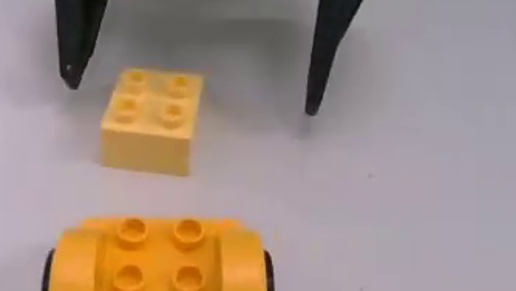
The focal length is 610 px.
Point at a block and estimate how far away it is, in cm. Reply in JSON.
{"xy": [149, 121], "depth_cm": 21.3}
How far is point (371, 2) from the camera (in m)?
0.30
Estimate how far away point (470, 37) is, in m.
0.28
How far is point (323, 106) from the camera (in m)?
0.25
